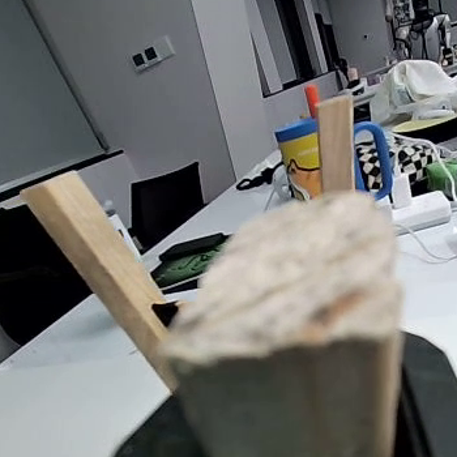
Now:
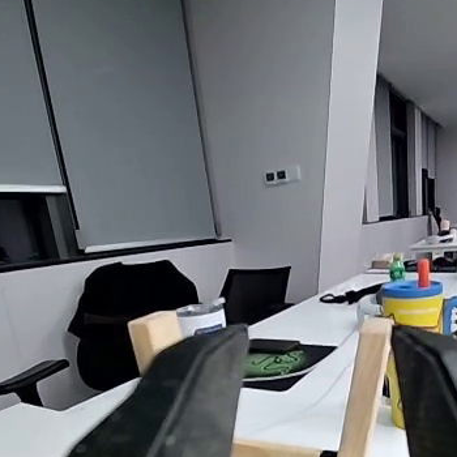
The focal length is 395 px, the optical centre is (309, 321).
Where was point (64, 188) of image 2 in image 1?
out of view
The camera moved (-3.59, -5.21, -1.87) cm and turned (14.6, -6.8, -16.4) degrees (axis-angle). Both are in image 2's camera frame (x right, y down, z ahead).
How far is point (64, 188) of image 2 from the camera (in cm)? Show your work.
In image 1: out of view, so can't triangulate
Estimated depth ≈ 190.4 cm
